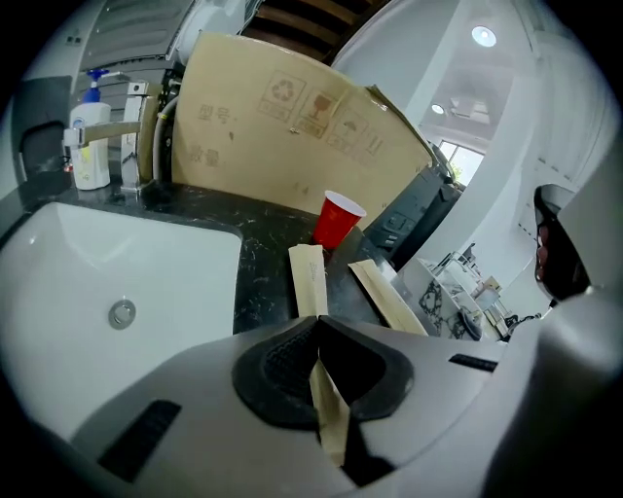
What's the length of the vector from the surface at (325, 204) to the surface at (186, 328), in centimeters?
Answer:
roughly 21.9 cm
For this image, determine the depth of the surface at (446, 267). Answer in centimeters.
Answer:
The camera is 64.6 cm from the surface at (446, 267).
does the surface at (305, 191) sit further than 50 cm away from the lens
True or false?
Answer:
false
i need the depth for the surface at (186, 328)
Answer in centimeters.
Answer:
Maybe 9.0 cm.
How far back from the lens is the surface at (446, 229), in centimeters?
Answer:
Its depth is about 85.6 cm.
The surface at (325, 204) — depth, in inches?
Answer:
It's 8.5 in away.
